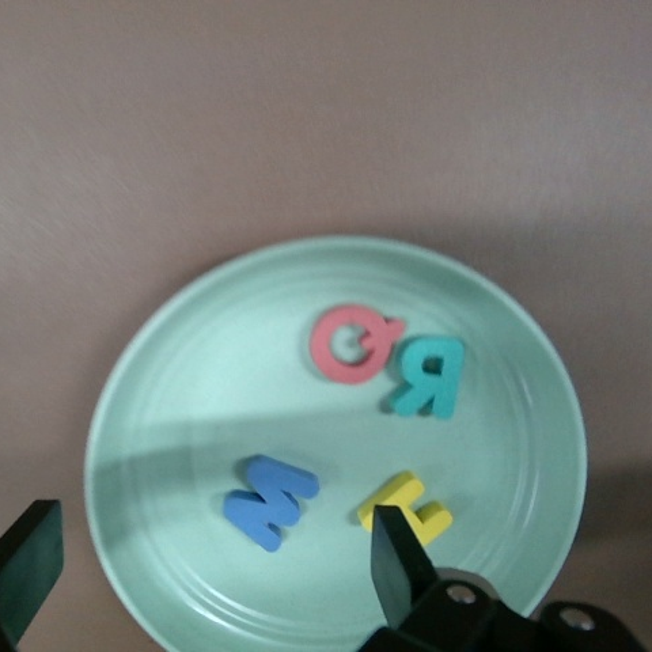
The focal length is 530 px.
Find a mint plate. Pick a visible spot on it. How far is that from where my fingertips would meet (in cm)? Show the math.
Where the fingertips would meet: at (218, 530), depth ≈ 16.4 cm
Mint plate: at (207, 394), depth ≈ 22.3 cm
Ahead = object depth − fingertip depth = 22.3 − 16.4 = 5.9 cm
Right of the fingertips ≈ -0.8 cm
Down from the fingertips ≈ -3.6 cm
Distance = √(ahead² + right² + down²) = √(5.9² + (-0.8)² + (-3.6)²) = 7.0 cm
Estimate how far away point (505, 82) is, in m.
0.209
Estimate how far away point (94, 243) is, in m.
0.215
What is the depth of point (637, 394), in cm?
23.4
